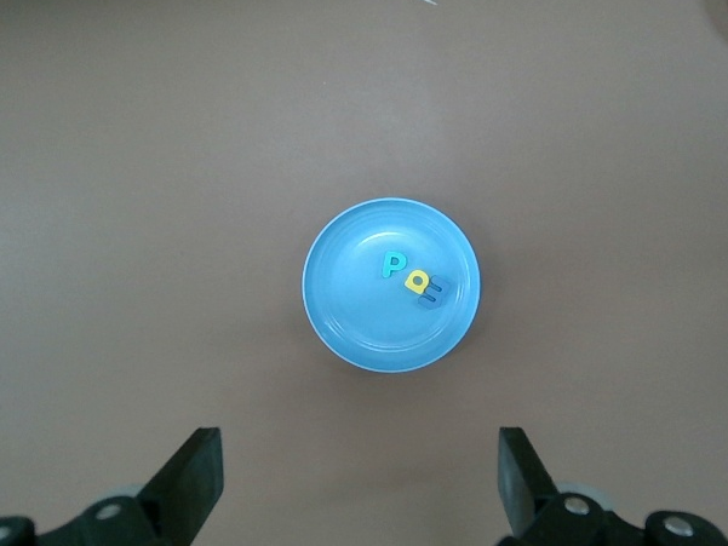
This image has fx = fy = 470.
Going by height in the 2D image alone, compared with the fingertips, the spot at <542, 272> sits higher.
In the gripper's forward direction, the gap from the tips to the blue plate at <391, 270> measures 37cm.
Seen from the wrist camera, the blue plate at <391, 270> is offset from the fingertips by 1cm to the right.
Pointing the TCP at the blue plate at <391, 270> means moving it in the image up.
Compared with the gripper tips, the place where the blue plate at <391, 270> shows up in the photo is higher.
